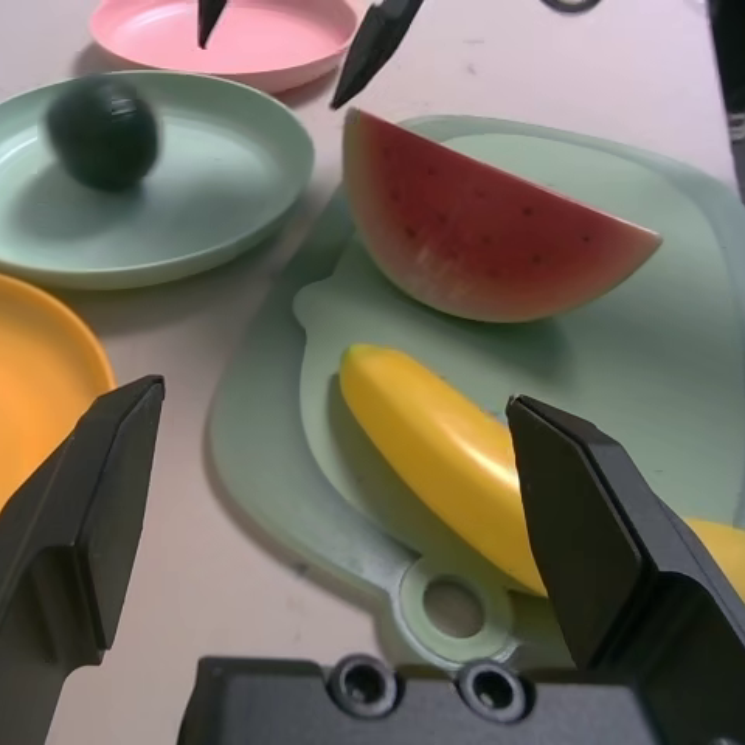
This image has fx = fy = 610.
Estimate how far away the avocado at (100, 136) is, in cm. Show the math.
Real span ≈ 5.3 cm
Opposite edges: (67, 171), (141, 96)
Apparent span = √((141 − 67)² + (171 − 96)²) = 105 px
Depth = focal length × real span / apparent span = 610 × 5.3 / 105 = 30.8 cm
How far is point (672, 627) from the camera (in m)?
0.08
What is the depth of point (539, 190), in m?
0.23
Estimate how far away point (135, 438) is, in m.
0.11
